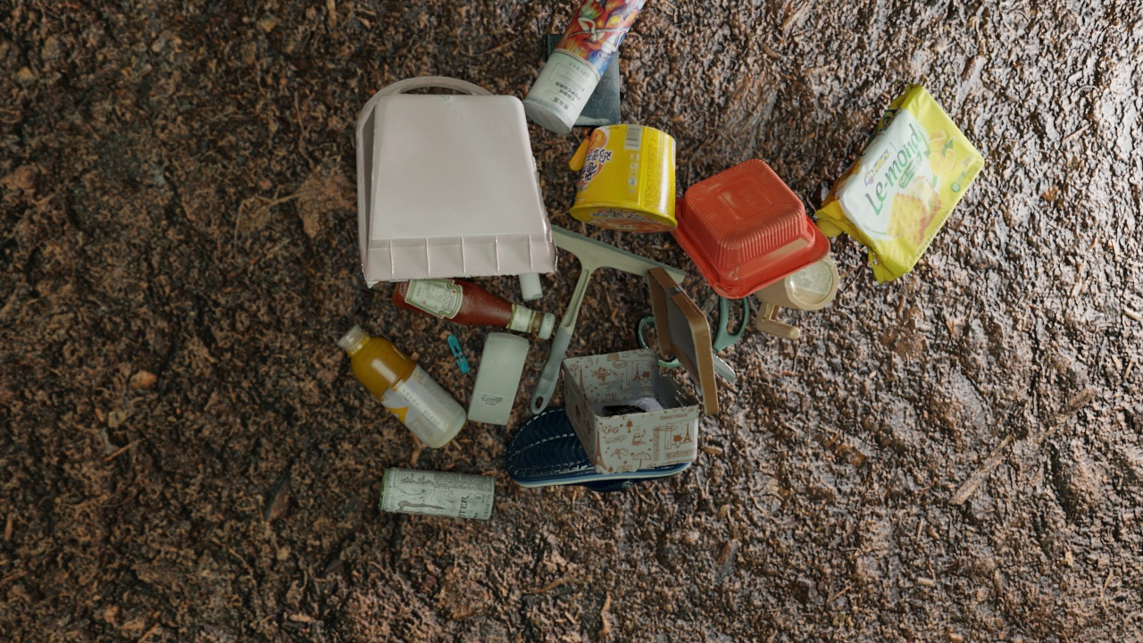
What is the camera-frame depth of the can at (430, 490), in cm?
107.9
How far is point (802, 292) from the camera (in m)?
1.074
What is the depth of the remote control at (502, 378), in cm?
106.9
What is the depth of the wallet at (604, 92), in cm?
106.2
